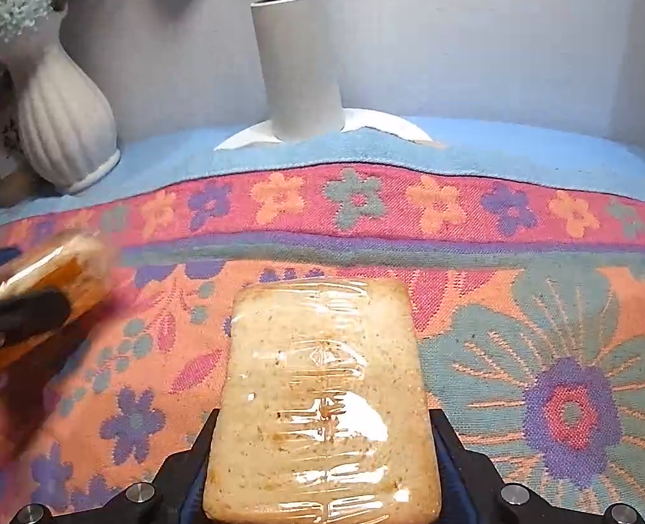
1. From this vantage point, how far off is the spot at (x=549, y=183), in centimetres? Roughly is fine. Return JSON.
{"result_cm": 18}
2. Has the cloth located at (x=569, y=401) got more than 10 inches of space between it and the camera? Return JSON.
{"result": false}
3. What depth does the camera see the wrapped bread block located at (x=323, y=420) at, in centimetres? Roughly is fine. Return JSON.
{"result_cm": 9}
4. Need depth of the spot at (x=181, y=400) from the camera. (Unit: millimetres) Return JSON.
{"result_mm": 135}
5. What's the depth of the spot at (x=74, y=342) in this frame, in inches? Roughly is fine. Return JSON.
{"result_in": 6}
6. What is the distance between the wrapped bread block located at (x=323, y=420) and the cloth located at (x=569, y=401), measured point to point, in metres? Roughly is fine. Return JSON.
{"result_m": 0.09}
